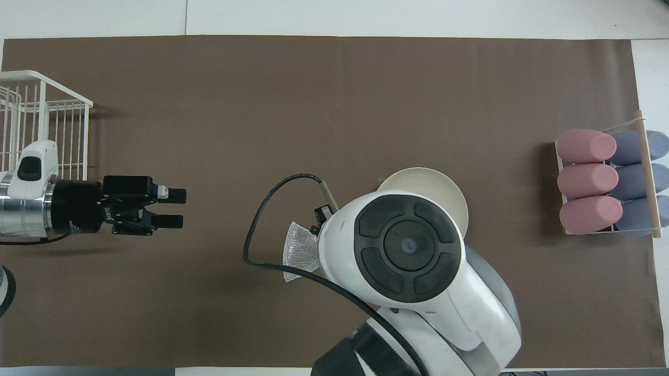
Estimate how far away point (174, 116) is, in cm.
87.7
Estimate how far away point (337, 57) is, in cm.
89.3
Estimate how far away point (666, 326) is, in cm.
81.4
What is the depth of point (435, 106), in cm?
88.2
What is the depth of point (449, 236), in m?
0.228
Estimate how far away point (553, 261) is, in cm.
84.2
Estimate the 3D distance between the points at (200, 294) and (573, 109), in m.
1.001
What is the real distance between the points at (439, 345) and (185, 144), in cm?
78.9
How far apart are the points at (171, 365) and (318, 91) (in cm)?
72.5
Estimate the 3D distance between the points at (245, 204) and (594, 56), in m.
0.932
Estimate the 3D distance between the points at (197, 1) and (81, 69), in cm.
33.5
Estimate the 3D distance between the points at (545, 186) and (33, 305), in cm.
122.3
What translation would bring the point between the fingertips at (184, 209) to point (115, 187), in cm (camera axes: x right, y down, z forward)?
-5.2, -3.4, -9.1
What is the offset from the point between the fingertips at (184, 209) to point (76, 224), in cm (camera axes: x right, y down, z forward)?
-11.1, 1.6, -8.1
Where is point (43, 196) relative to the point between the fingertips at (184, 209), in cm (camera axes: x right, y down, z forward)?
-14.1, -2.2, -10.0
